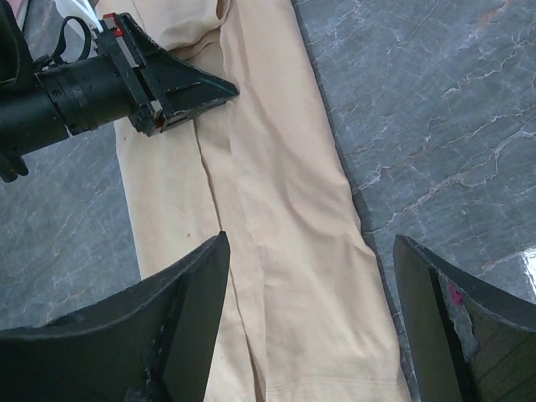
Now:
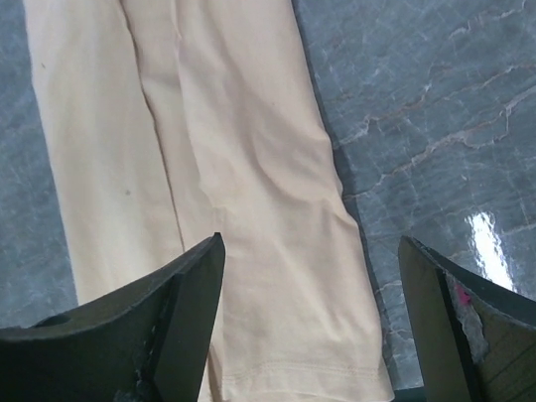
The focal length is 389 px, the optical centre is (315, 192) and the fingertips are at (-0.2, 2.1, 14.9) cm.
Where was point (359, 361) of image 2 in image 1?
[381, 373]
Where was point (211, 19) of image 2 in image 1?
[253, 92]
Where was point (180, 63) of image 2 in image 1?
[230, 128]
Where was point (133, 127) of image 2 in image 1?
[192, 182]
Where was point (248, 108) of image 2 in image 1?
[283, 161]
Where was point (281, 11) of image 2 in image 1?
[305, 82]
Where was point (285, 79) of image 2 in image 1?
[311, 138]
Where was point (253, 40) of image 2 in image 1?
[285, 107]
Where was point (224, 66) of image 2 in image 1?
[264, 128]
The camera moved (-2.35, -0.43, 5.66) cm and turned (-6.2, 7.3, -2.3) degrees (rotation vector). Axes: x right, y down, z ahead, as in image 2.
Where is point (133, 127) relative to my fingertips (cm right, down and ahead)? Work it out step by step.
Same point in image 1: (192, 182)
Lens distortion: small
With the camera's turn undone = (192, 182) rotated by (6.2, -7.3, 2.3) degrees = (135, 132)
Disparity in y = 132 − 127 = 5 px, too small to triangulate
Estimated depth ≈ 32.8 cm
Right of the camera ≈ -15.5 cm
Down from the camera ≈ -5.5 cm
From the fingertips = (right, down, depth) − fingertips = (-15.5, -5.5, 32.8) − (-0.2, 2.1, 14.9) = (-15.3, -7.6, 17.9) cm
Would the fingertips close on that exact spot? no
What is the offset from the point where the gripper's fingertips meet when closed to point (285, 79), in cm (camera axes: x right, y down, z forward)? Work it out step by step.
Same point in image 1: (311, 138)
Lens distortion: small
With the camera's turn undone = (311, 138) rotated by (6.2, -7.3, 2.3) degrees = (264, 92)
Disparity in x = 264 − 285 = -21 px
Pixels from centre = 264 − 315 = -51 px
Depth = (focal length × move right − pixels from centre × move ahead) / disparity = (389 × (-2.35) − (-51) × 5.66) / (-21) = (-914.15 − (-288.66)) / (-21) = -625.49 / (-21) = 29.8 cm
Right of the camera = (x − centre x) × depth / focal length = (285 − 315) × 29.8 / 389 = -2.3 cm
Down from the camera = (y − centre y) × depth / focal length = (79 − 192) × 29.8 / 389 = -8.7 cm
From the fingertips = (right, down, depth) − fingertips = (-2.3, -8.7, 29.8) − (-0.2, 2.1, 14.9) = (-2.1, -10.8, 14.9) cm
Would the fingertips close on that exact spot? no
